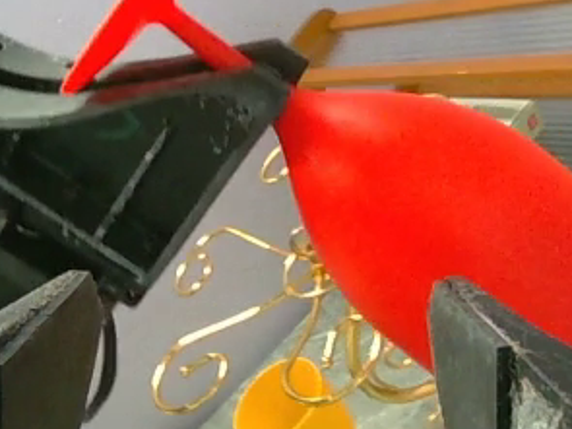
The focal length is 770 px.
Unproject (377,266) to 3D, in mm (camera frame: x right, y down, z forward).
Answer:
(27, 16, 228)

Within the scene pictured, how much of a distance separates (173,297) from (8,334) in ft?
2.603

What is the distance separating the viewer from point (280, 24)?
0.866m

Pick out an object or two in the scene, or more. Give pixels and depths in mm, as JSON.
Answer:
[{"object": "red bowl", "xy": [464, 218], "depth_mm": 221}]

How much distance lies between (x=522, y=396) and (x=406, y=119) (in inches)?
5.88

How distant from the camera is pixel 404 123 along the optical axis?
229 mm

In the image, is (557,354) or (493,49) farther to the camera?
(493,49)

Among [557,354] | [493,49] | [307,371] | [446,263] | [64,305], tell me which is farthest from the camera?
[307,371]

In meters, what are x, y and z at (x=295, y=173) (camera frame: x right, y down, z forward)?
(0.003, -0.013, 0.239)

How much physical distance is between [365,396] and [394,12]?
39.3cm

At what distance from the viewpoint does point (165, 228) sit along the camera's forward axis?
0.240 m

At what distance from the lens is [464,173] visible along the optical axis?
8.82 inches

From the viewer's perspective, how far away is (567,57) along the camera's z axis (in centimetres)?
50.4

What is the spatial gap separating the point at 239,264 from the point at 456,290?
0.794 m

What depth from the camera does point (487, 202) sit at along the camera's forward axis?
222 mm

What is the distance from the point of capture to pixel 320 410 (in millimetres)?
607

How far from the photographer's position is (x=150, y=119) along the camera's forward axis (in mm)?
223
